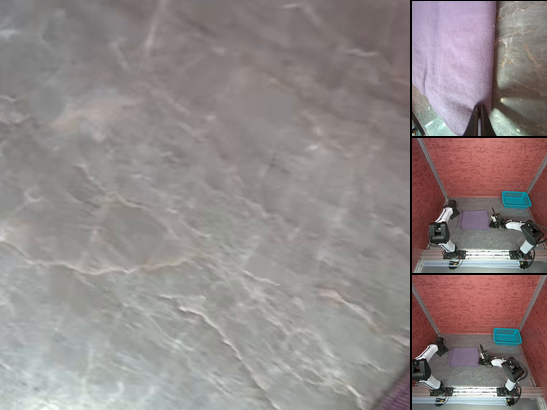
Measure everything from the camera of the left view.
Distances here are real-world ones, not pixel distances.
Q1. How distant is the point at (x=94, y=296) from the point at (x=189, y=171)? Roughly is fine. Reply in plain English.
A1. My estimate is 5 centimeters.

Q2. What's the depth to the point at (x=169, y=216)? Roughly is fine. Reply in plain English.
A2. Around 19 centimeters.

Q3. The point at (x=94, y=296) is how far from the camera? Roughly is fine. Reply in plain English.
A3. Approximately 19 centimeters.

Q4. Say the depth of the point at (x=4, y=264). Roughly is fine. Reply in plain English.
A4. Depth: 19 centimeters.

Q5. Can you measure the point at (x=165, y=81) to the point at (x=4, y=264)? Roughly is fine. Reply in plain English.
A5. approx 8 centimeters

